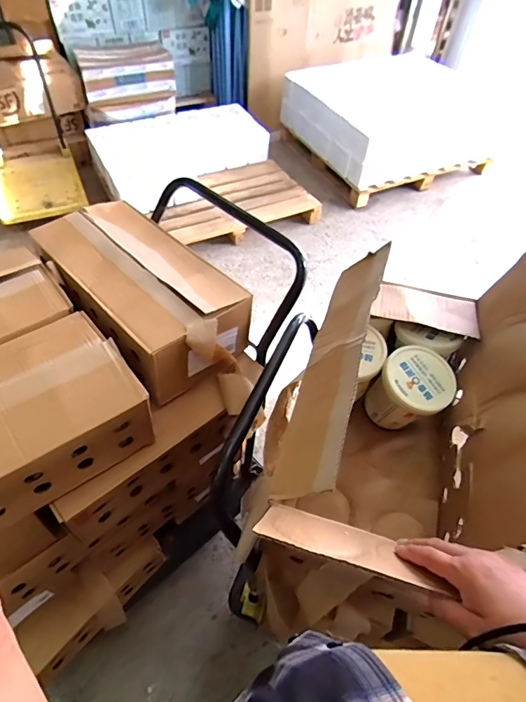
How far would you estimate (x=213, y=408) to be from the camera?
2.758 ft

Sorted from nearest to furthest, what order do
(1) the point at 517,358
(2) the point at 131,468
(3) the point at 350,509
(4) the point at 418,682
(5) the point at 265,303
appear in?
(4) the point at 418,682 → (1) the point at 517,358 → (3) the point at 350,509 → (2) the point at 131,468 → (5) the point at 265,303

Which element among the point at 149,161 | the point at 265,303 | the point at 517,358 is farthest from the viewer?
the point at 149,161

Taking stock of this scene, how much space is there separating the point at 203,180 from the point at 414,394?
2.231 metres

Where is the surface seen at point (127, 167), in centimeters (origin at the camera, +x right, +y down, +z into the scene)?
(-75.2, -101.0, 238.0)

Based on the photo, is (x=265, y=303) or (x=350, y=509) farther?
(x=265, y=303)

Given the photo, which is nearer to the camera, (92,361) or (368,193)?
(92,361)

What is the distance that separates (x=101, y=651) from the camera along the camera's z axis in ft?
3.870

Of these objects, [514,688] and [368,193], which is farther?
[368,193]

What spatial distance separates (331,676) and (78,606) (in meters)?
0.941

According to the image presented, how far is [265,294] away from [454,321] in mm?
1454

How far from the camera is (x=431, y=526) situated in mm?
657

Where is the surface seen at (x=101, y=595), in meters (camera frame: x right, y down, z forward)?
(-0.395, 0.595, 0.981)

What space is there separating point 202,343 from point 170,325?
67 millimetres

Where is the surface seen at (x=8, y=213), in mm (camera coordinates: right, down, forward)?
(-1358, -732, 2249)

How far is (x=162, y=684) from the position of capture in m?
1.118

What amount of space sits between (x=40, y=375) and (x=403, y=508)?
612mm

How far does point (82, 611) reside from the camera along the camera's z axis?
95.7cm

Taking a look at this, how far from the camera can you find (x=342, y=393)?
559 mm

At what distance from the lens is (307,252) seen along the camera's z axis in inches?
90.35

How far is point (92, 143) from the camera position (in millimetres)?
2421

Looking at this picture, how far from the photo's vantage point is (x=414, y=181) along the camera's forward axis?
262.4 centimetres

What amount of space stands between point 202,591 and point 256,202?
1.878 meters
